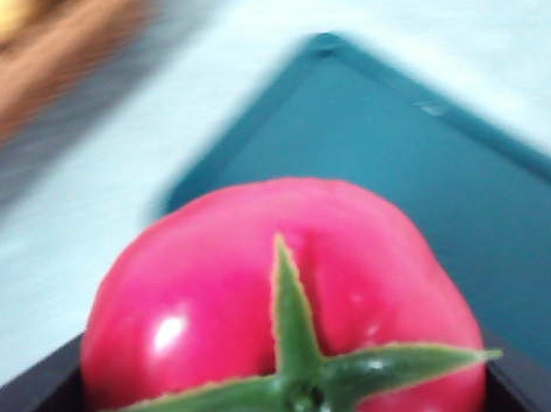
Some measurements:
Of the dark tray at [458, 201] and the surface at [119, 298], the one nearer the lens is the surface at [119, 298].
From the viewpoint of this photo, the tomato at [281, 327] is 8 cm away.
The distance from the dark tray at [458, 201] to the tomato at [281, 327] is 21 cm.
How much farther the surface at [469, 37] is than the surface at [507, 232] from the camera: 4 cm.
